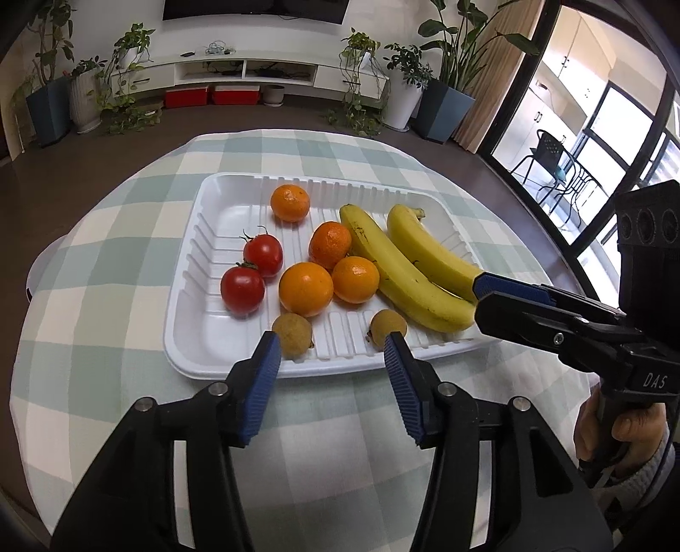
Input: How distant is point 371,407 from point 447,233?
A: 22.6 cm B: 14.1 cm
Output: A
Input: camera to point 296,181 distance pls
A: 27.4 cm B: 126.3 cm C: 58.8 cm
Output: A
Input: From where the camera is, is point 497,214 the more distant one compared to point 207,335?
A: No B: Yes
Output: B
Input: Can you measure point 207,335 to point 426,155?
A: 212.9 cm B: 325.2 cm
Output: A
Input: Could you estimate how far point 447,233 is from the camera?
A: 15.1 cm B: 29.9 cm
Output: B
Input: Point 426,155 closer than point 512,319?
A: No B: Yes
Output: A
